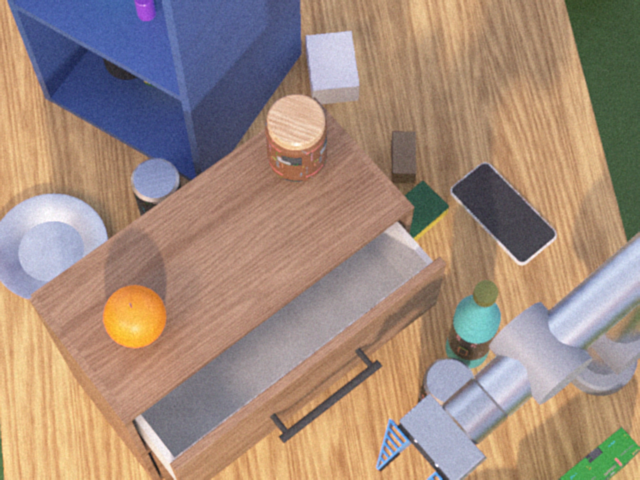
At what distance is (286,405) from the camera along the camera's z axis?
161.1 centimetres

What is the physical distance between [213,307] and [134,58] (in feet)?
1.242

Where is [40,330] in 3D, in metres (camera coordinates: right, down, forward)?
(-0.391, 0.126, 1.893)

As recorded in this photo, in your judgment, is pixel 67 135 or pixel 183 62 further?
pixel 67 135

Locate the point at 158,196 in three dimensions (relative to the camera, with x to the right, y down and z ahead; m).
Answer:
(-0.219, -0.059, 1.837)

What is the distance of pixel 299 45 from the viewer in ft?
6.656

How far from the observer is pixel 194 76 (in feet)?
5.555

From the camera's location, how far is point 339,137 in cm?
164.7

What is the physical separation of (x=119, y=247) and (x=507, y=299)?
1.965 feet

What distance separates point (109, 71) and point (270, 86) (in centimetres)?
24.2

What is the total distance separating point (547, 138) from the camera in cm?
200.8

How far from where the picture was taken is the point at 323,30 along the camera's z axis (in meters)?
2.077

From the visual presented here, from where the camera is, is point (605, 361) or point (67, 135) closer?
point (605, 361)

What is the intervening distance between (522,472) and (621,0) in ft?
5.142

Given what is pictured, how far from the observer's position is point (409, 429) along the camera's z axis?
1.447 metres

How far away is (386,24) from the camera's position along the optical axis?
208.1 centimetres

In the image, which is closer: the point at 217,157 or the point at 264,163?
the point at 264,163
